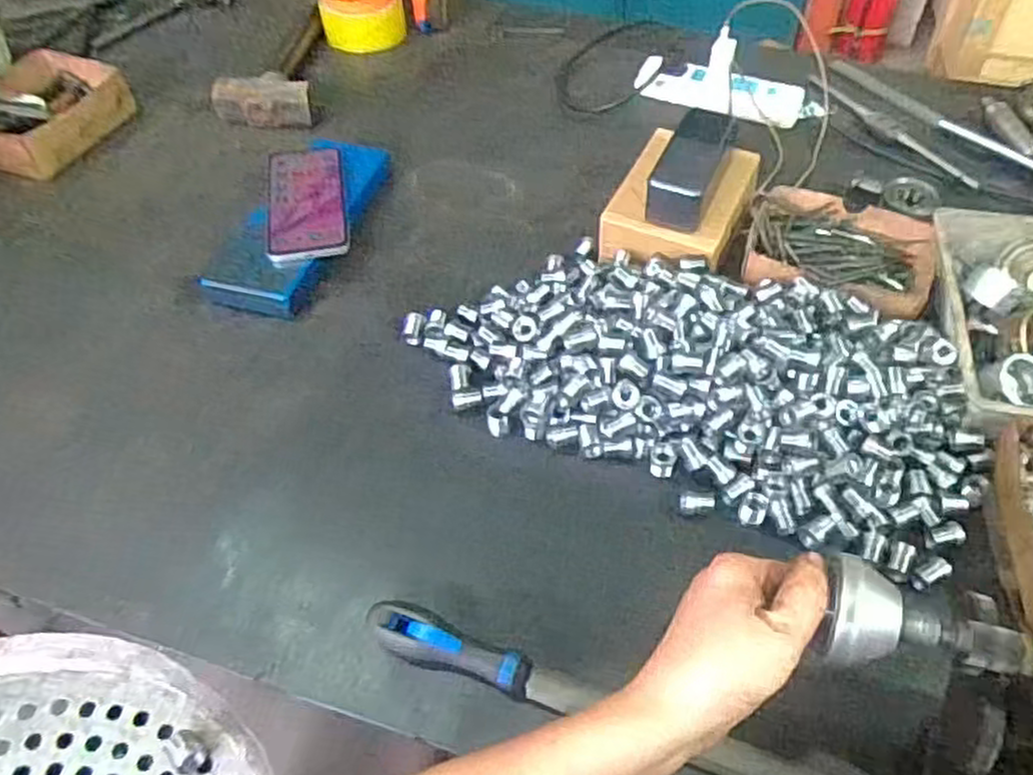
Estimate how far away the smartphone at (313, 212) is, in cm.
74.8
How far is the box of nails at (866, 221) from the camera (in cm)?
73.1
